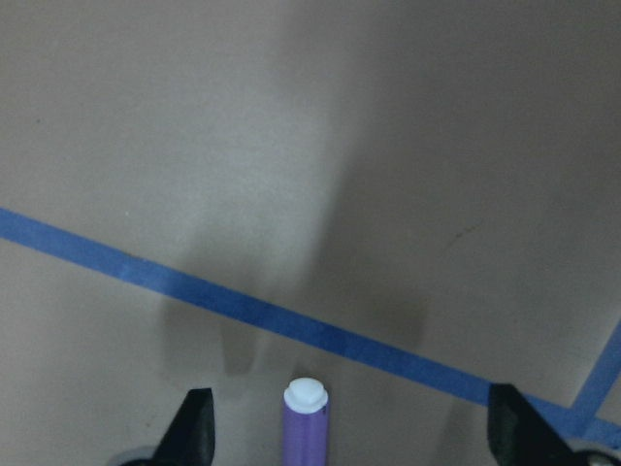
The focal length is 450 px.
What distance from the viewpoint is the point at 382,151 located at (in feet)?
0.47

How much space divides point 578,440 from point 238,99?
0.566 feet

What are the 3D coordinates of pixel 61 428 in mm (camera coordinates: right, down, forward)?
(-93, 72, 166)

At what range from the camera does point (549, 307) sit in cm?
15.5

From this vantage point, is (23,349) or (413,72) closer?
(413,72)

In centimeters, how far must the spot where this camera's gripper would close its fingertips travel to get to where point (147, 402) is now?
7.3

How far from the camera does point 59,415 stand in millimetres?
165

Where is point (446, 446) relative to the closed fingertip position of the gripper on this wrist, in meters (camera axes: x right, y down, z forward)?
(0.037, 0.021, 0.008)

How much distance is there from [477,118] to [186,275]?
0.11 metres

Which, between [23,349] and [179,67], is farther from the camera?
[23,349]

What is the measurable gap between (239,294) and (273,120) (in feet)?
0.19

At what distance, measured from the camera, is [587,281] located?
0.15m

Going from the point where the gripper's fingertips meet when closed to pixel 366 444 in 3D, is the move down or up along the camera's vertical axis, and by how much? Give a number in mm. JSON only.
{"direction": "down", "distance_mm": 21}

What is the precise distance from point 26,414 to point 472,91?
0.627 ft

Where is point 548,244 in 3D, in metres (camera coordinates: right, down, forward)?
(0.078, 0.003, 0.149)

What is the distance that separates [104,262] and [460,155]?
0.12 metres

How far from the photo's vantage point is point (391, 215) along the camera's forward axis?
147mm

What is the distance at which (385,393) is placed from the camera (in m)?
0.16

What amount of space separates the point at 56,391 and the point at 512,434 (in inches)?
6.04

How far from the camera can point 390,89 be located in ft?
0.45

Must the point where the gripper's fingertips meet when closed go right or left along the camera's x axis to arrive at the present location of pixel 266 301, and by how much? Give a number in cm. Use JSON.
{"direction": "left", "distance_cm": 2.8}

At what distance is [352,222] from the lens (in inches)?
5.82

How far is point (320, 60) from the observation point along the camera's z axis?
13.6 centimetres

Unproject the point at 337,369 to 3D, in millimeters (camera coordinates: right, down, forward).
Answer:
(9, 48, 160)
